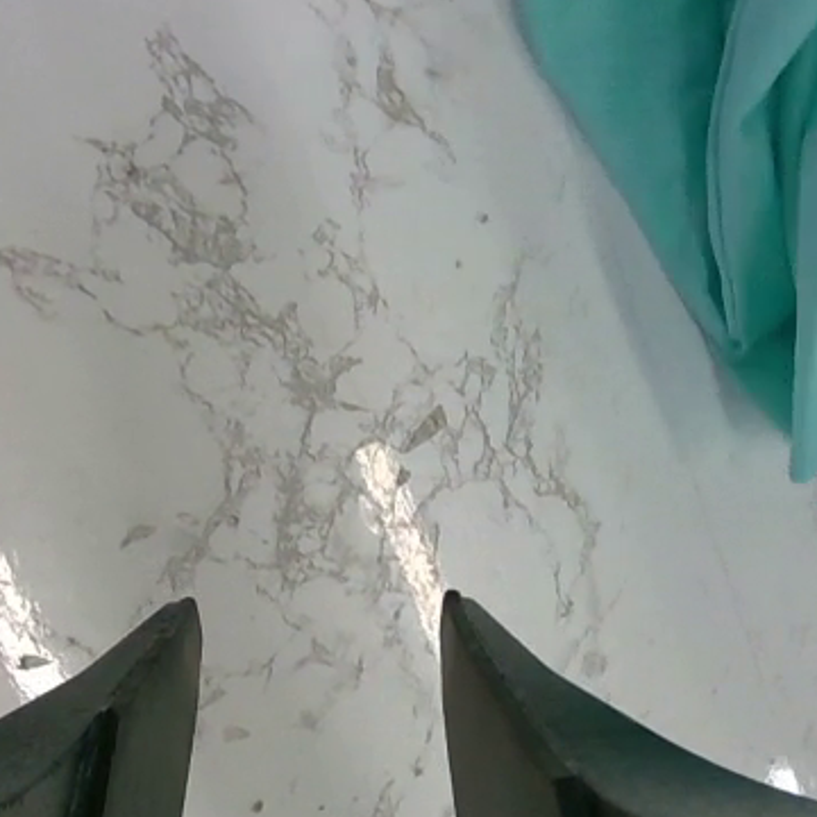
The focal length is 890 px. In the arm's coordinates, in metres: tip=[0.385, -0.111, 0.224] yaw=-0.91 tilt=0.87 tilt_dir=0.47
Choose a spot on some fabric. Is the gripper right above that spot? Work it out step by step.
Fabric: at (777, 114)
Spot straight below the gripper: (202, 533)
Offset right in the picture: about 0.248 m
Offset up in the picture: about 0.179 m
Picture right, in the arm's axes = (cos(yaw), sin(yaw)) = (cos(-0.91), sin(-0.91)) = (0.614, -0.790)
Picture up, in the arm's axes = (-sin(yaw), cos(yaw)) = (0.790, 0.614)
Move = offset right * picture right + offset up * picture up = 0.248 * (0.614, -0.790) + 0.179 * (0.790, 0.614) = (0.294, -0.086) m
New position = tip + move = (0.385, -0.111) + (0.294, -0.086) = (0.679, -0.197) m
Distance to move = sqrt(0.294^2 + (-0.086)^2) = 0.306 m
Lined up (within 0.02 m)? 0.306 >= 0.02, so no
